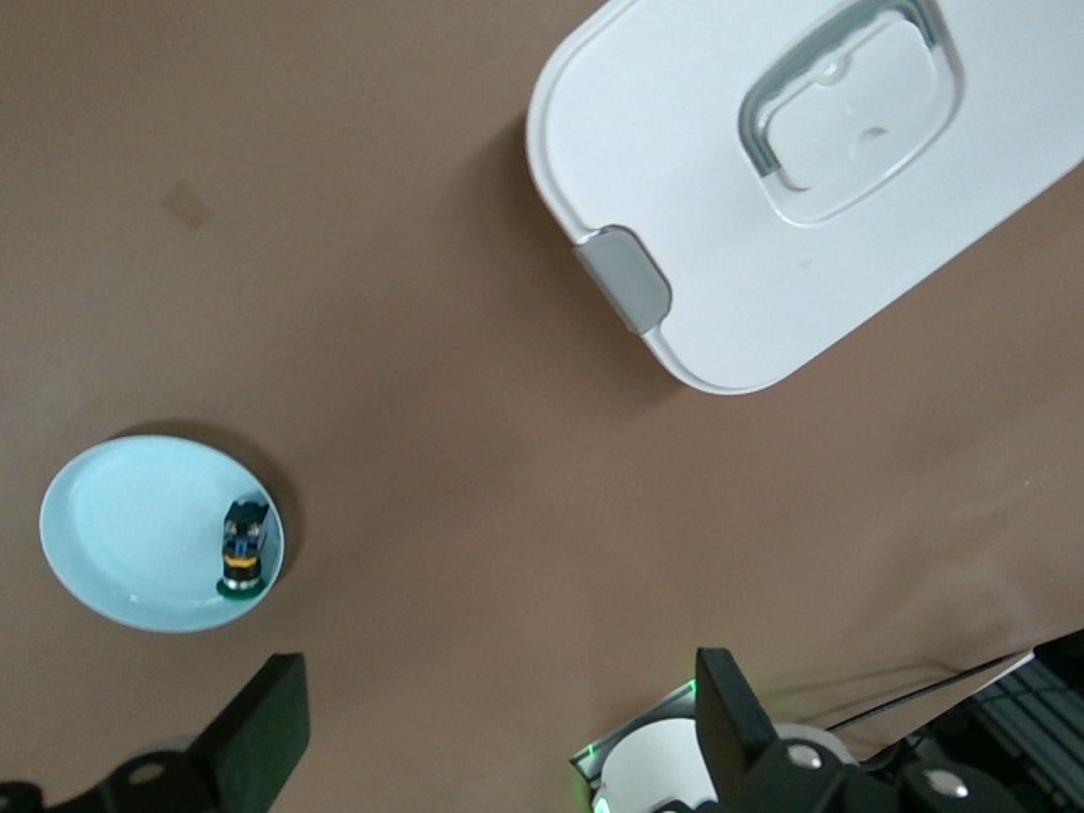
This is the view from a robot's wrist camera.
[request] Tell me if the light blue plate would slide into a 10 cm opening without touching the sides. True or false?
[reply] false
